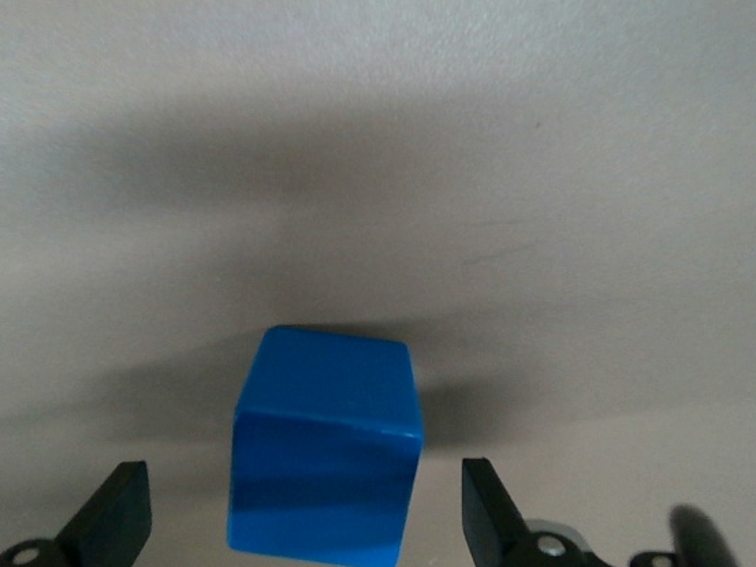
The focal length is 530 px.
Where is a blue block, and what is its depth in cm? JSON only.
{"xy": [328, 435], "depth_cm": 14.0}
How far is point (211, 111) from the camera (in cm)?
16.0
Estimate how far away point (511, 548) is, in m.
0.107
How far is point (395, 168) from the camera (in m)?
0.164
